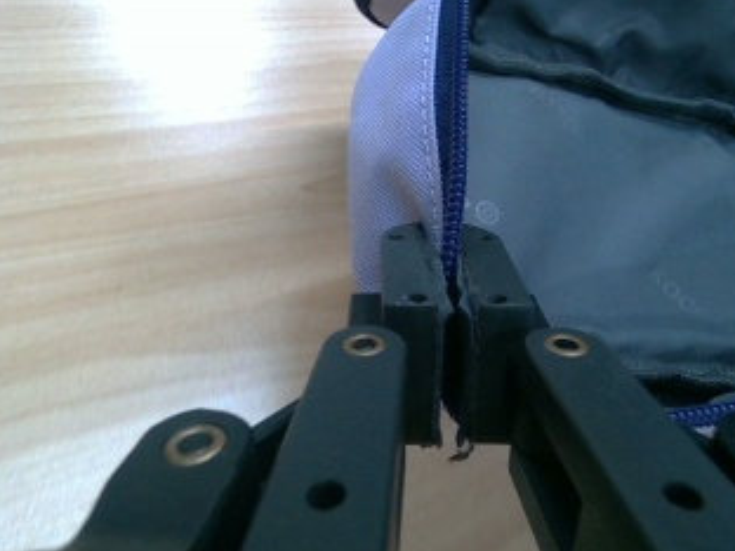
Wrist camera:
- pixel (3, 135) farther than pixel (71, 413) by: 48 millimeters.
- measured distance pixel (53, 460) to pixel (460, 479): 124 millimeters.
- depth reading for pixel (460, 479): 173 millimeters.
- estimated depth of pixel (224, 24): 278 millimeters.
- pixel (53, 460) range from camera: 151 millimeters.
